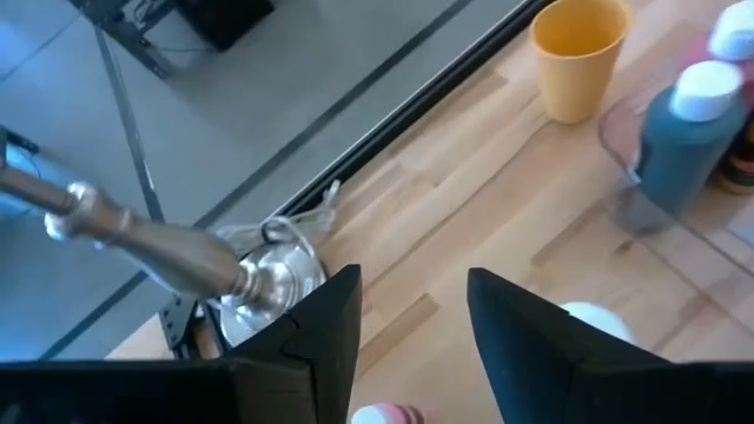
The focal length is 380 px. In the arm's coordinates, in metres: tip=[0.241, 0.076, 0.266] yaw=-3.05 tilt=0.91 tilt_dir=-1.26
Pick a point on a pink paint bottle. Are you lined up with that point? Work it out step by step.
Pink paint bottle: pixel (726, 46)
Going straight down, the gripper lands at: (478, 386)
Gap right in the image ≈ 0.179 m
Gap up in the image ≈ 0.161 m
Image right, in the arm's axes = (cos(yaw), sin(yaw)) = (cos(-3.05), sin(-3.05)) = (-0.996, -0.091)
Image up, in the arm's axes = (-sin(yaw), cos(yaw)) = (0.091, -0.996)
Move = gap right · image right + gap up · image up = 0.179 · (-0.996, -0.091) + 0.161 · (0.091, -0.996) = (-0.164, -0.177) m
Goal = tip + move = (0.241, 0.076) + (-0.164, -0.177) = (0.077, -0.101) m
Distance to move = √((-0.164)² + (-0.177)²) = 0.241 m
Lined up (within 0.02 m)? 0.241 ≥ 0.02, so no
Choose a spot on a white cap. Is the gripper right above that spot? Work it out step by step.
White cap: pixel (710, 81)
Going straight down, the gripper lands at: (478, 386)
Gap right in the image ≈ 0.157 m
Gap up in the image ≈ 0.131 m
Image right, in the arm's axes = (cos(yaw), sin(yaw)) = (cos(-3.05), sin(-3.05)) = (-0.996, -0.091)
Image up, in the arm's axes = (-sin(yaw), cos(yaw)) = (0.091, -0.996)
Move = gap right · image right + gap up · image up = 0.157 · (-0.996, -0.091) + 0.131 · (0.091, -0.996) = (-0.144, -0.145) m
Goal = tip + move = (0.241, 0.076) + (-0.144, -0.145) = (0.097, -0.069) m
Distance to move = √((-0.144)² + (-0.145)²) = 0.204 m
Lined up (within 0.02 m)? 0.204 ≥ 0.02, so no
